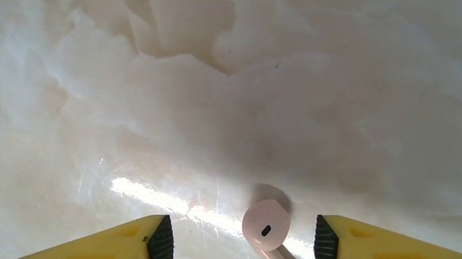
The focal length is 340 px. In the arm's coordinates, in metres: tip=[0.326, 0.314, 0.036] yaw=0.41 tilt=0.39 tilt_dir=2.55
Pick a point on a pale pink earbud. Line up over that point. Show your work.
Pale pink earbud: at (266, 221)
Spot straight below the gripper: (259, 197)
Gap right in the picture ≈ 0.003 m
Gap up in the picture ≈ -0.007 m
Picture right, in the arm's axes = (cos(yaw), sin(yaw)) = (cos(0.41), sin(0.41)) = (0.917, 0.399)
Picture up, in the arm's axes = (-sin(yaw), cos(yaw)) = (-0.399, 0.917)
Move = gap right × picture right + gap up × picture up = 0.003 × (0.917, 0.399) + (-0.007) × (-0.399, 0.917) = (0.006, -0.005) m
Target = tip + move = (0.326, 0.314) + (0.006, -0.005) = (0.332, 0.309) m
Distance to move = √(0.006² + (-0.005)²) = 0.008 m
Already lined up (within 0.02 m)? 0.008 < 0.02, so yes
